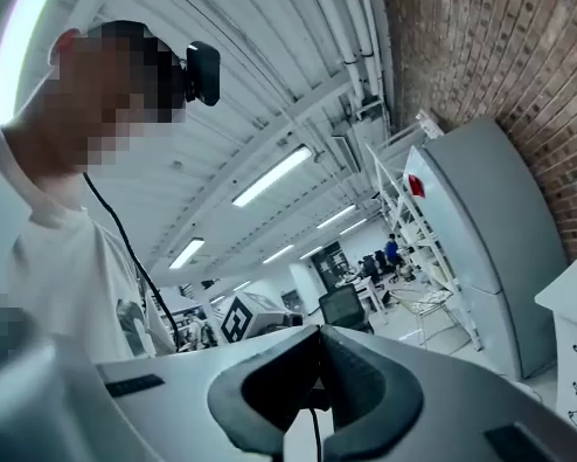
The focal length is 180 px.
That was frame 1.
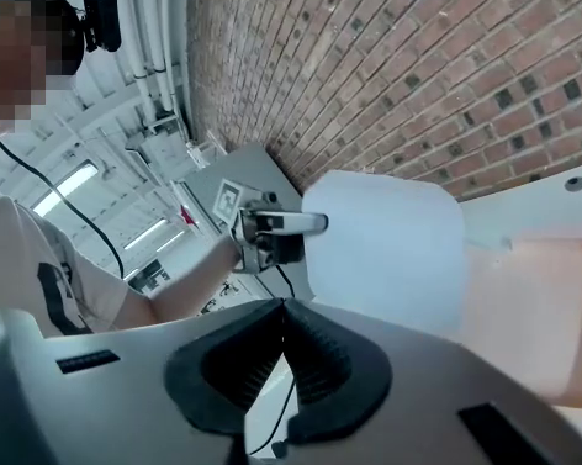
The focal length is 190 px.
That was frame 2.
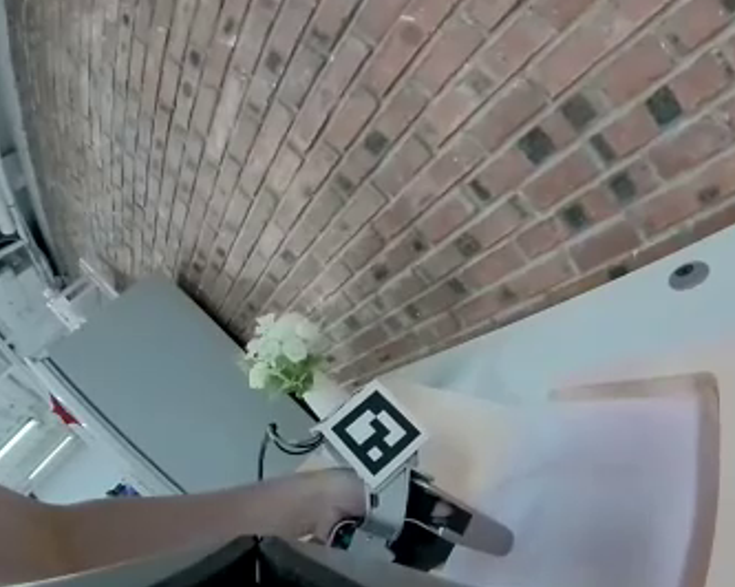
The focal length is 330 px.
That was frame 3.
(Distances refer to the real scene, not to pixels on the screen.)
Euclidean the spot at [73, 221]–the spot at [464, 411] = 194 centimeters
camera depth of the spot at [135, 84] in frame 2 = 117 centimeters
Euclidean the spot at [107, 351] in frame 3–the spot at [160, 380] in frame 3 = 19 centimeters
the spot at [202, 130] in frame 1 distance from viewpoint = 182 centimeters
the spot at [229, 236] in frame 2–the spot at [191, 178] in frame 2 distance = 71 centimeters
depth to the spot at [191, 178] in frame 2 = 85 centimeters
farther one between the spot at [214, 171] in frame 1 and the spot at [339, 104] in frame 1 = the spot at [214, 171] in frame 1
